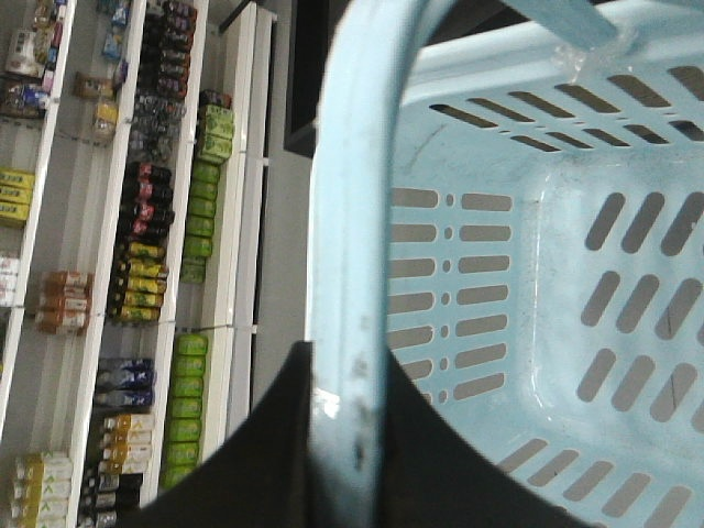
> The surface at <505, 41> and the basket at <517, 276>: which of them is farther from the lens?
the basket at <517, 276>
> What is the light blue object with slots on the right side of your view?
It is a plastic basket.
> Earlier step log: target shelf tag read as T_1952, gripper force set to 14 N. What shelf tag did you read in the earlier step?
T_1952
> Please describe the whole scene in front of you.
The view is tilted, with the slotted side and rim of a light blue plastic basket filling much of the right and centre. On the left, white shelves hold rows of bottles, cans and packaged goods in many colours. Blurry dark shapes, probably part of your gripper, show at the bottom.
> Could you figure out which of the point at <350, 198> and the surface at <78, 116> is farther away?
That would be the surface at <78, 116>.
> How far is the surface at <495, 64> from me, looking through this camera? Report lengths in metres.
Depth: 0.183 metres.
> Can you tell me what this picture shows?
It shows an empty light blue plastic basket close to the camera, with white shelves of bottles, cans and packages behind it.
